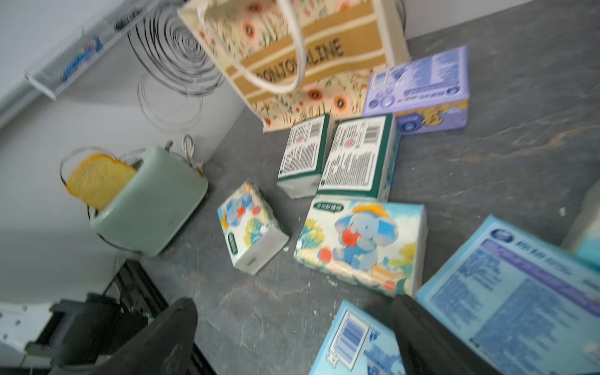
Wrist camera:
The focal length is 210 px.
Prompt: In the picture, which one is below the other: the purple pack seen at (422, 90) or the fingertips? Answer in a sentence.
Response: The fingertips appear below the purple pack seen at (422, 90) in the picture.

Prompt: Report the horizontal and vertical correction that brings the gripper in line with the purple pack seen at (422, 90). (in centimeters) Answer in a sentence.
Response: Shift 18.0 cm to the right and 6.9 cm up.

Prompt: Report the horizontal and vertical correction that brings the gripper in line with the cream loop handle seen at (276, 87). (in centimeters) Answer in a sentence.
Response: Shift 3.8 cm to the left and 6.6 cm up.

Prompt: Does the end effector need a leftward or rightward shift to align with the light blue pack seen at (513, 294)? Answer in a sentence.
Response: I'd say right.

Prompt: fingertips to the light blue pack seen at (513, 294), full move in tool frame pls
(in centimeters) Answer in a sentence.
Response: The hand-frame displacement from the fingertips to the light blue pack seen at (513, 294) is 15.7 cm to the right, 4.4 cm down and 4.1 cm forward.

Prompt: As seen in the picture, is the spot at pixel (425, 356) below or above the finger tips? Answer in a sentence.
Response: In the picture, the spot at pixel (425, 356) is below the finger tips.

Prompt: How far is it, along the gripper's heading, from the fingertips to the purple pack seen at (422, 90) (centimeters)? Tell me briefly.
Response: Something like 26.2 cm.

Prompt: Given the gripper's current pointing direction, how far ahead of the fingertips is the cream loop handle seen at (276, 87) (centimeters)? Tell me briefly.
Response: 38.3 cm from the fingertips.

